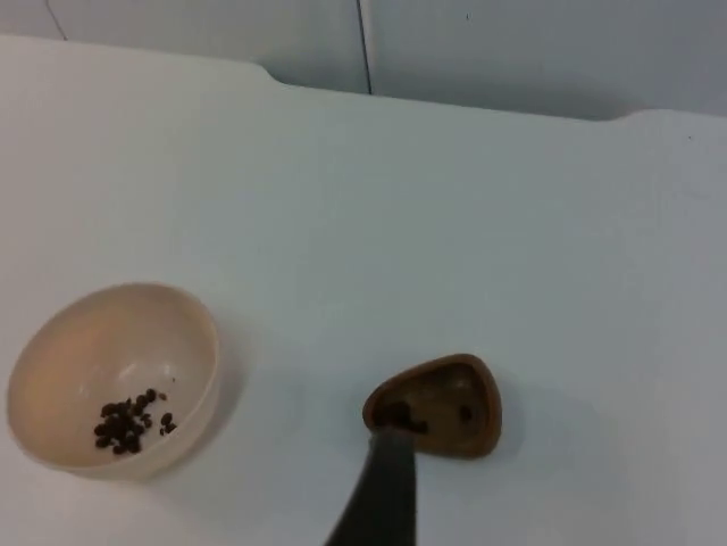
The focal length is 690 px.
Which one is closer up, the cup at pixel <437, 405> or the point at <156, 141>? cup at pixel <437, 405>
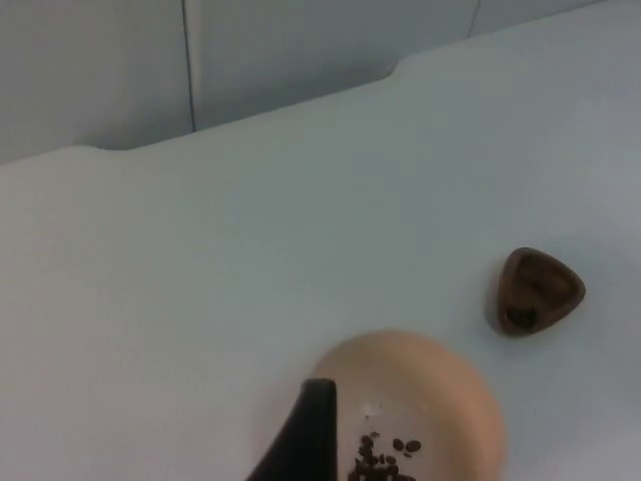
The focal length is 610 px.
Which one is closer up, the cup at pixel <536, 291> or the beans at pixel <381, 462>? beans
